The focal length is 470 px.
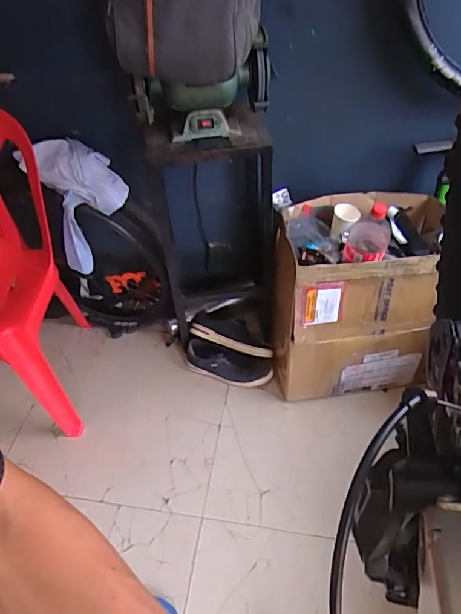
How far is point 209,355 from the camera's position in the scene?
4.630ft

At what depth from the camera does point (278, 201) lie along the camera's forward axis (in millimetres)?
1234

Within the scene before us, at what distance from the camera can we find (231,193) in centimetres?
139.8

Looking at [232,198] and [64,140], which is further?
[232,198]

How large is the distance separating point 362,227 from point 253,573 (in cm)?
83.0

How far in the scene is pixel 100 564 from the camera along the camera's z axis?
34.4 centimetres

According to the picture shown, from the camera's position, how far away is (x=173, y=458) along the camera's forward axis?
4.250 feet

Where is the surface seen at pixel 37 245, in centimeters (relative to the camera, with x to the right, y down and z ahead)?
(-53.3, -16.9, 130.0)

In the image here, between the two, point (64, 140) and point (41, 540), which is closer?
point (41, 540)

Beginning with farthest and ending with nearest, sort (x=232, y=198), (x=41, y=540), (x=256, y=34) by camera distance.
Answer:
(x=232, y=198) > (x=256, y=34) > (x=41, y=540)

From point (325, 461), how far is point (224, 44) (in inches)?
39.40

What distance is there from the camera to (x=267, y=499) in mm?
1208

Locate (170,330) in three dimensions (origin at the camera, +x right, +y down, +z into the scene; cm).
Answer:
(-19.8, 7.7, 155.4)

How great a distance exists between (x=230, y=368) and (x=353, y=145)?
0.702 meters

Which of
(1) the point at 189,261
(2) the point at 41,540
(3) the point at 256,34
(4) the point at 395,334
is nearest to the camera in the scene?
(2) the point at 41,540

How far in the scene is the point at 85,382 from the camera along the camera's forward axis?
149.2cm

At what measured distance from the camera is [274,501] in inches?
47.36

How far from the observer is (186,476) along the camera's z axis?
1262 mm

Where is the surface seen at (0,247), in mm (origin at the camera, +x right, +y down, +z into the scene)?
(-631, -164, 1291)

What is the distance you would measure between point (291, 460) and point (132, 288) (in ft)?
2.498

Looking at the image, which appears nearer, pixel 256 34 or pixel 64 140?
pixel 256 34

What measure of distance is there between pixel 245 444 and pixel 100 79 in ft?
3.207

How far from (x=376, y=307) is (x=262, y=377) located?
429mm
